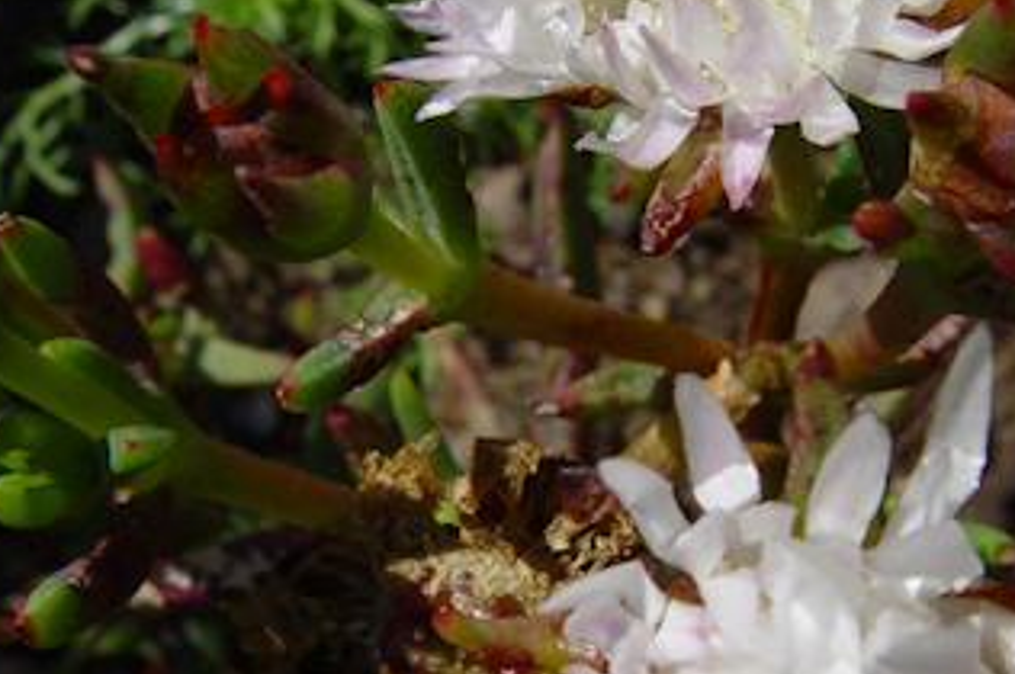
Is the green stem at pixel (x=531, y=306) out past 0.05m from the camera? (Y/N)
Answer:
Y.
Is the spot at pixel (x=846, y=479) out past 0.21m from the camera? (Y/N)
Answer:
N.
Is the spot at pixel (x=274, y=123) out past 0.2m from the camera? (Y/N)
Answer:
N.
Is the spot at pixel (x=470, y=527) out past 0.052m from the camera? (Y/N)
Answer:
Y.
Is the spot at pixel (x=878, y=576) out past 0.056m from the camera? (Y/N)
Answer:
Y.
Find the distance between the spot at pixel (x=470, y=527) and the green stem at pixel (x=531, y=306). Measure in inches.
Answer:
0.4in.
